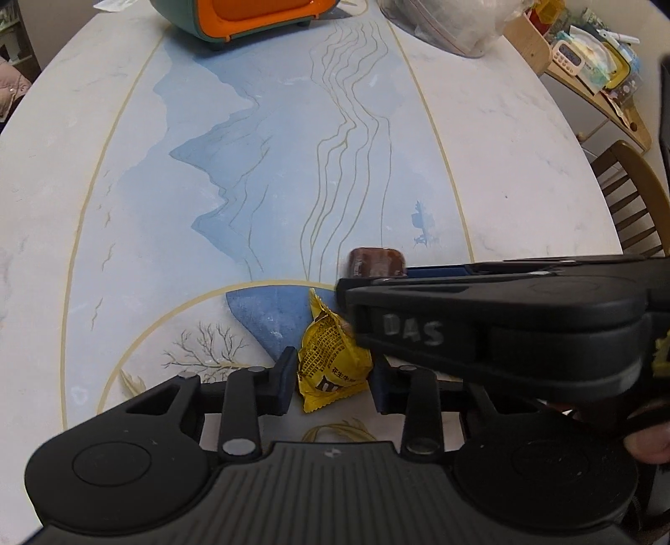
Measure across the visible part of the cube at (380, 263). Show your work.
Actual size ≈ 3.4 cm
Edges: (345, 263), (405, 263)
Apparent size = 405 - 345 = 60 px
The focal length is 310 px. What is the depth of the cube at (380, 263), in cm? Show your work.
Distance from the camera = focal length * actual size / apparent size = 310 * 3.4 / 60 = 17.6 cm
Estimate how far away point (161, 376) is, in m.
0.155
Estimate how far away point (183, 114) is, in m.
0.210
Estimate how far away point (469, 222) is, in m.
0.235
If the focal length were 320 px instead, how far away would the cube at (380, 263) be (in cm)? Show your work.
Distance from the camera = focal length * actual size / apparent size = 320 * 3.4 / 60 = 18.1 cm
